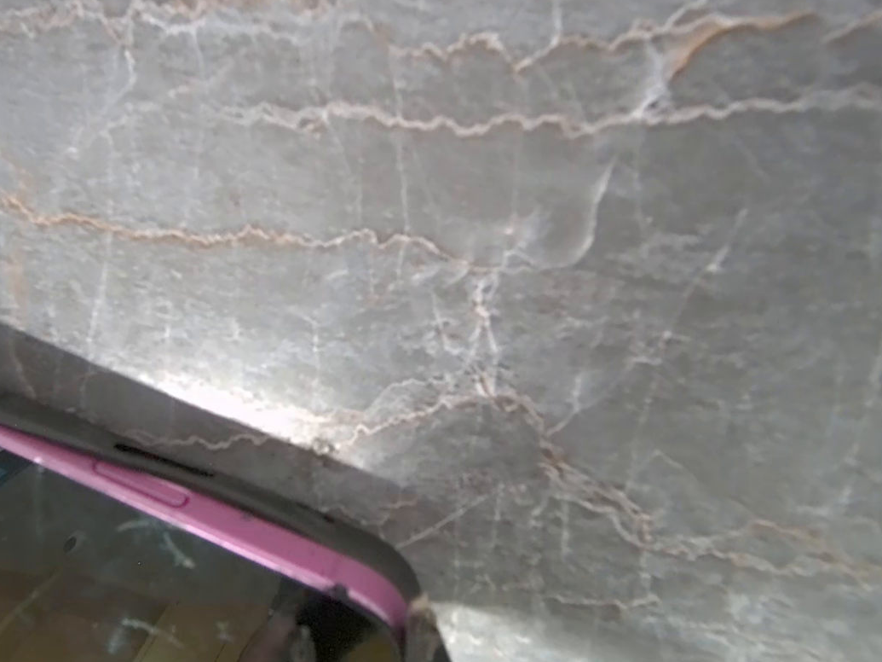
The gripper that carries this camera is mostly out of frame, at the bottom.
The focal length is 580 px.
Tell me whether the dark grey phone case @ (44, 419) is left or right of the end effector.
left

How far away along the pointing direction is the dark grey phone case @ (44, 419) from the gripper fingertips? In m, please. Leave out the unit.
0.029

